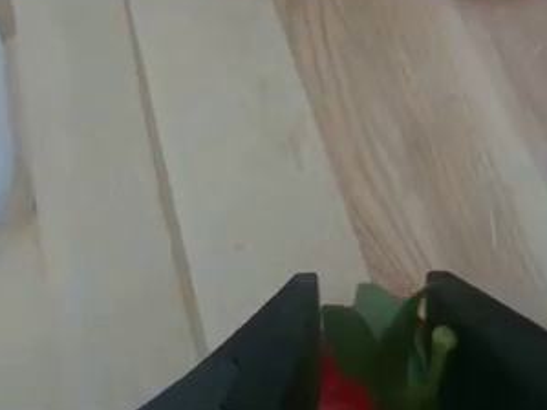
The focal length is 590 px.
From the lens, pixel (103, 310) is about 161 millimetres away.
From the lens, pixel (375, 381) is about 107 millimetres away.
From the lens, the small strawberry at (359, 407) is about 107 millimetres away.
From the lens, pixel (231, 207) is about 155 millimetres away.
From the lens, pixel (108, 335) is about 158 millimetres away.
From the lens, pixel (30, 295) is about 171 millimetres away.
